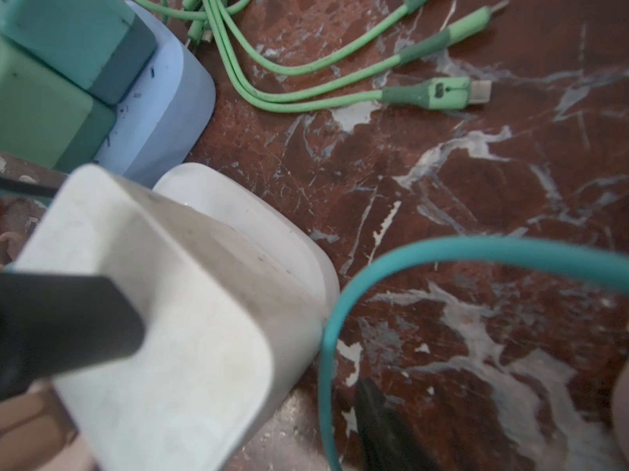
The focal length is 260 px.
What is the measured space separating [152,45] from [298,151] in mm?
88

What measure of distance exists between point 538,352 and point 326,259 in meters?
0.077

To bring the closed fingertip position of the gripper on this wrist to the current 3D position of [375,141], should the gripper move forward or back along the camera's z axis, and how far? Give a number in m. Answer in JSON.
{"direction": "forward", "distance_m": 0.030}

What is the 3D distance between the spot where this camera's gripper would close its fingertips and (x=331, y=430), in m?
0.035

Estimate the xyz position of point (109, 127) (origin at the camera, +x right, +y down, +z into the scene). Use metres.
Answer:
(-0.109, -0.054, 0.130)

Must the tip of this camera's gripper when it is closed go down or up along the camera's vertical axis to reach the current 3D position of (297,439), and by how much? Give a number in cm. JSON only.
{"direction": "down", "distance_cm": 3.2}

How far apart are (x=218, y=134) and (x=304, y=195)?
66mm

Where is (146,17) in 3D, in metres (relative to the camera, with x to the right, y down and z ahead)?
(-0.090, -0.109, 0.133)

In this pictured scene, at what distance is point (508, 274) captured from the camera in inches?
4.09

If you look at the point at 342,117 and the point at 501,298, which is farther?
the point at 342,117

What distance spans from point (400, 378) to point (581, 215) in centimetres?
8.1

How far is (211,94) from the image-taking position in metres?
0.146

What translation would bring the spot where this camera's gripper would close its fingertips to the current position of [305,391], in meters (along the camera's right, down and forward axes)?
(0.007, 0.013, 0.024)

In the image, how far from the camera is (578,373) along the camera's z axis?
0.312 ft

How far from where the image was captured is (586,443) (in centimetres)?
9.2

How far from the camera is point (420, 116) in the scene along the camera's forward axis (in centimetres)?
12.0

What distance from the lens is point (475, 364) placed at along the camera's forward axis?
0.102 m

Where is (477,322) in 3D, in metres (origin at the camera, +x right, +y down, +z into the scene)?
(0.058, 0.030, 0.104)

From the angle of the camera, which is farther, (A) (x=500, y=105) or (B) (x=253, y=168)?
(B) (x=253, y=168)

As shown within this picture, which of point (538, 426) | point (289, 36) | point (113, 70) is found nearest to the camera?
point (538, 426)

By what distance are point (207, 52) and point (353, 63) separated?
0.309 feet

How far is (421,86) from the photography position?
0.114 meters

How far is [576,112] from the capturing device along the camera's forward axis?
105mm

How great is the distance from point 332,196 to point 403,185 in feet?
0.100

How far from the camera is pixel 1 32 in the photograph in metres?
0.095

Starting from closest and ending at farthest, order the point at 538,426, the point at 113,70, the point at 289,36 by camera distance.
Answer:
the point at 538,426 → the point at 113,70 → the point at 289,36
